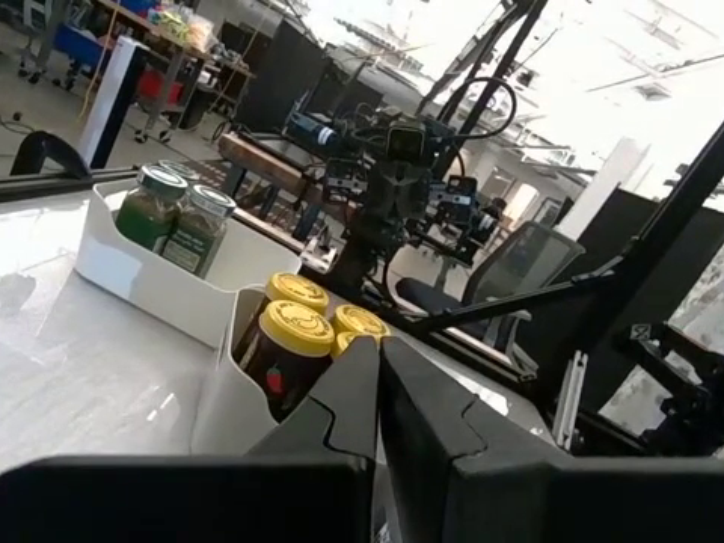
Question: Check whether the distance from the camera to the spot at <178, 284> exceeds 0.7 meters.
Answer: No

